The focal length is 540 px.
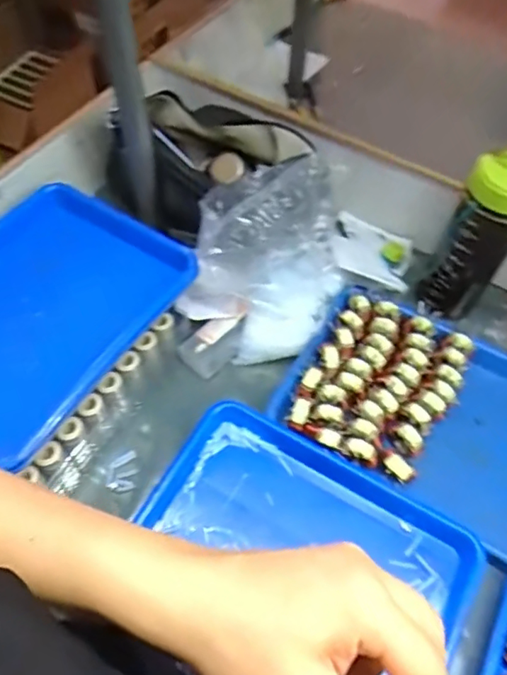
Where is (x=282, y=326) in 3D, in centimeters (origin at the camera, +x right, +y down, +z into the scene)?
(3.6, -1.3, 65.2)

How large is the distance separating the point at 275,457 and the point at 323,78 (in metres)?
0.69

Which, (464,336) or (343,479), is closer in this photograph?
(343,479)

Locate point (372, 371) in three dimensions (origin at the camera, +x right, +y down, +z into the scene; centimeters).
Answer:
(14.3, 4.1, 64.4)

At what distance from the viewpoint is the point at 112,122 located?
2.278 feet

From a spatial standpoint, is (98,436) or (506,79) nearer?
(98,436)

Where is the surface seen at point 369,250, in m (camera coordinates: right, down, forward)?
(0.166, -0.125, 0.766)

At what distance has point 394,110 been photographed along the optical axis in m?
1.03

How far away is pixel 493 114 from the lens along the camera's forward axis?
44.18 inches

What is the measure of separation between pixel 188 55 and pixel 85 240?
339 millimetres

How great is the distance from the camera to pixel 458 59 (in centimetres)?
103.4

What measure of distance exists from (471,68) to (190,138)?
647 millimetres

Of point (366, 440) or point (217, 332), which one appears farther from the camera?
point (217, 332)

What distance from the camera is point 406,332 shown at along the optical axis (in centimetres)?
68.0

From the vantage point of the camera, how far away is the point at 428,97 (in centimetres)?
104.9

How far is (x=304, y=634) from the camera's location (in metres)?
0.21

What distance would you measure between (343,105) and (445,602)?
2.730 feet

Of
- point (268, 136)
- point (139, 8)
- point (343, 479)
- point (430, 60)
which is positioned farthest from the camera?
point (139, 8)

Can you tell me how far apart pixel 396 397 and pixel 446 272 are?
6.71 inches

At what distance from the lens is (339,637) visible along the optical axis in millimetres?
212

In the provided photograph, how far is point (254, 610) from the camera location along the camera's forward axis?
220 mm

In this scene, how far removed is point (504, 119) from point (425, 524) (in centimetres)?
94.5

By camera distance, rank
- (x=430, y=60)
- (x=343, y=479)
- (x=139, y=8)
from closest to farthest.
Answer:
1. (x=343, y=479)
2. (x=430, y=60)
3. (x=139, y=8)
